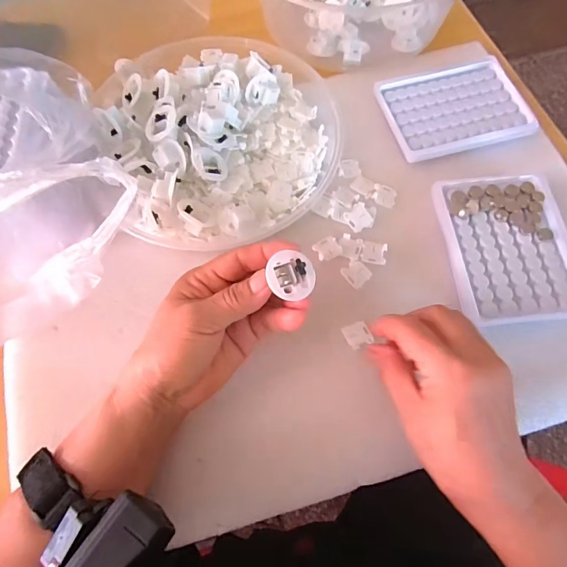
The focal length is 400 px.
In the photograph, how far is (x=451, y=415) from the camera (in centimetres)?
22.6

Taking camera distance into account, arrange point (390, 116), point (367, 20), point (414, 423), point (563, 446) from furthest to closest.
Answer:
1. point (563, 446)
2. point (367, 20)
3. point (390, 116)
4. point (414, 423)

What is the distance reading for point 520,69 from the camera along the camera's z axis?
1.403 m

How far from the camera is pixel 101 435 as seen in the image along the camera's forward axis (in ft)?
0.801

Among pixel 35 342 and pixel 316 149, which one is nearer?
pixel 35 342

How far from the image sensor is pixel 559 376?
31.0 cm

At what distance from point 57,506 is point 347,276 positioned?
0.821ft

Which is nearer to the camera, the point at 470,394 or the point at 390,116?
the point at 470,394

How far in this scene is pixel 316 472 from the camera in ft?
0.977

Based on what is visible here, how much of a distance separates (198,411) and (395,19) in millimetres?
449

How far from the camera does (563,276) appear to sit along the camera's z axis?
0.320 metres

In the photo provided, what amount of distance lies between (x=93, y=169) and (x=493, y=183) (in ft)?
1.040

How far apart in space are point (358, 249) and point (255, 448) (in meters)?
0.181

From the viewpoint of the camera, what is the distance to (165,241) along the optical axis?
12.82 inches

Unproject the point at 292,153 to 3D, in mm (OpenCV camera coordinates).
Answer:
(8, -117, 358)

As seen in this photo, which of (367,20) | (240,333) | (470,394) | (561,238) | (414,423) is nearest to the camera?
(470,394)

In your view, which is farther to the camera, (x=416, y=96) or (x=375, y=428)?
(x=416, y=96)

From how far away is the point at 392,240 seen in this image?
0.348 metres

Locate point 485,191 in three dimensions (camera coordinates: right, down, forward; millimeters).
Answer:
(173, -79, 345)

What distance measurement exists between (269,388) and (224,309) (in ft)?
0.312

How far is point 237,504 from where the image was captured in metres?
0.286

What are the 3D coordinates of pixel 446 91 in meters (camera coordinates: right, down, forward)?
(0.163, -0.192, 0.399)

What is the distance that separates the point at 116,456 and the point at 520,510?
0.237 meters
